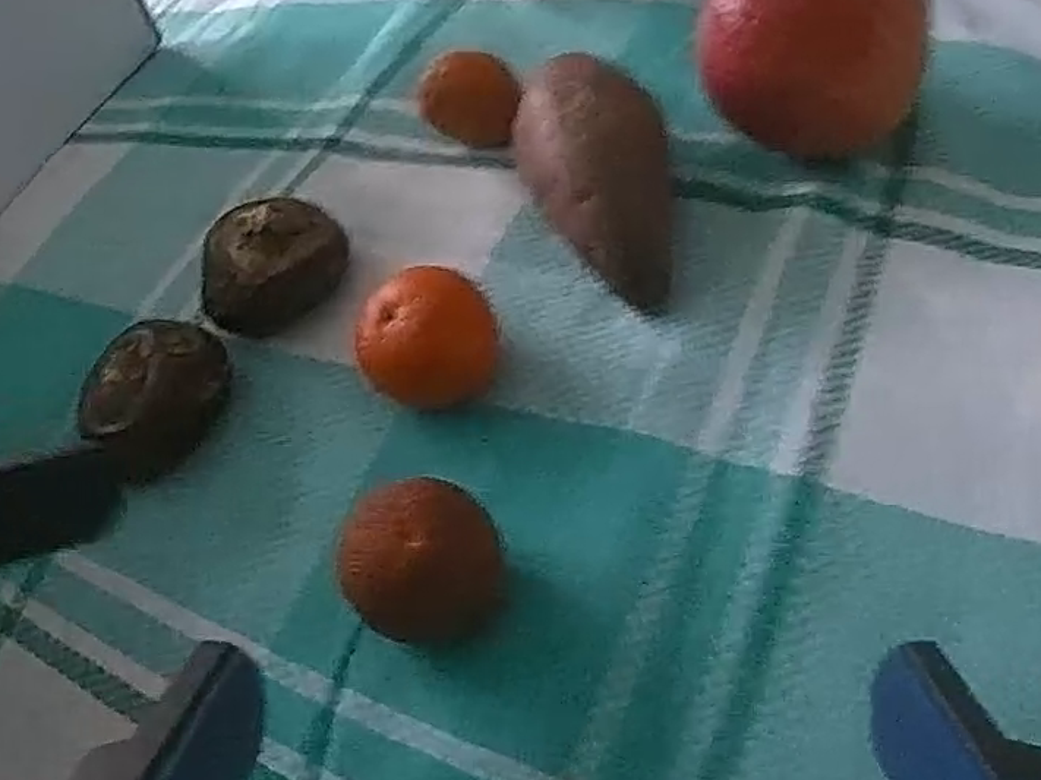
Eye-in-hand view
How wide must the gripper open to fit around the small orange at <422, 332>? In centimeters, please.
My estimate is 3.2 cm.
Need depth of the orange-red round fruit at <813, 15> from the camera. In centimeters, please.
19.0 cm.
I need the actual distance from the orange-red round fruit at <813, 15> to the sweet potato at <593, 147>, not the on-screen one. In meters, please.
That's roughly 0.061 m.
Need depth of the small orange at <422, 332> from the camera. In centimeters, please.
Its depth is about 19.0 cm.
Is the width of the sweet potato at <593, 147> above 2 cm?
Yes.
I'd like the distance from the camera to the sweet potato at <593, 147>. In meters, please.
Close to 0.206 m.
